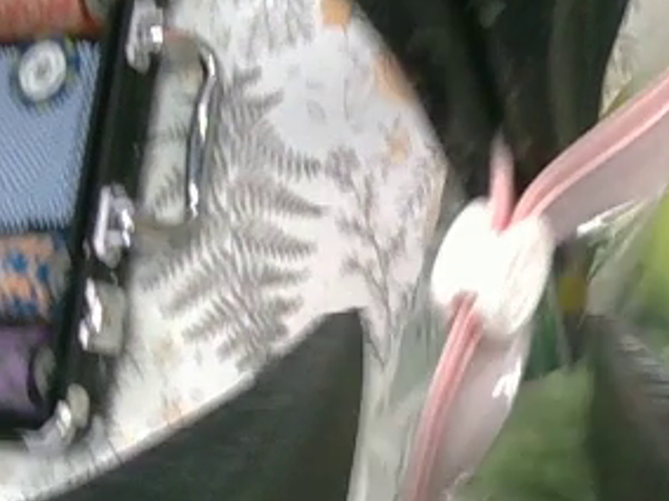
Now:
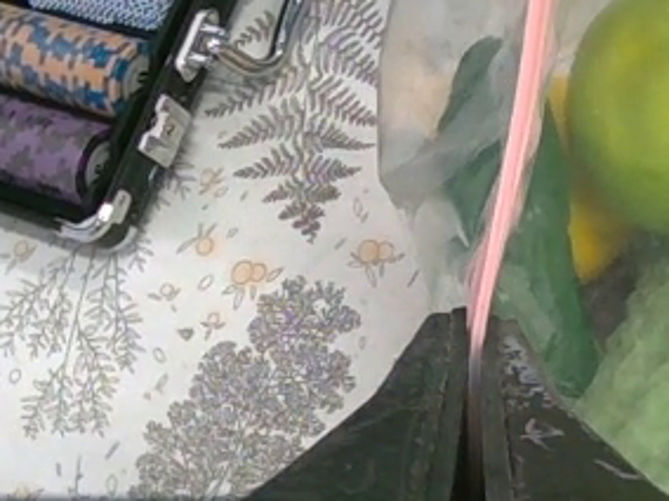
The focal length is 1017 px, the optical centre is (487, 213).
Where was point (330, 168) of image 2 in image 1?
[274, 305]
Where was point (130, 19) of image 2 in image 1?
[42, 217]
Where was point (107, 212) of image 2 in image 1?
[66, 413]
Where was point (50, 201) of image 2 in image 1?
[7, 419]
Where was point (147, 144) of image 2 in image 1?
[88, 338]
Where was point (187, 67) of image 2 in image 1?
[107, 251]
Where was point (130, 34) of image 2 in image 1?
[45, 232]
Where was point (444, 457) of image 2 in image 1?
on the gripper
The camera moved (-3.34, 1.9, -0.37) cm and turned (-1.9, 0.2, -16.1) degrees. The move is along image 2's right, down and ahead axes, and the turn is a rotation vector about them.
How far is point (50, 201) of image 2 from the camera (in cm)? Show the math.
In image 1: (7, 419)
Lens distortion: small
With the camera's turn undone = (7, 419) rotated by (1.9, -0.2, 16.1) degrees = (-29, 244)
Shift in x = -29 - 50 = -79 px
Pixels from centre = -29 - 487 = -516 px
Depth = (focal length * move right - pixels from centre * move ahead) / shift = (1017 * (-3.34) - (-516) * (-0.37)) / (-79) = (-3396.78 - 190.92) / (-79) = -3587.7 / (-79) = 45.4 cm
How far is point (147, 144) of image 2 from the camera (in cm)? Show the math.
In image 1: (88, 338)
Lens distortion: small
With the camera's turn undone = (88, 338) rotated by (1.9, -0.2, 16.1) degrees = (70, 189)
Shift in x = 70 - 147 = -77 px
Pixels from centre = 70 - 487 = -417 px
Depth = (focal length * move right - pixels from centre * move ahead) / shift = (1017 * (-3.34) - (-417) * (-0.37)) / (-77) = (-3396.78 - 154.29) / (-77) = -3551.07 / (-77) = 46.1 cm
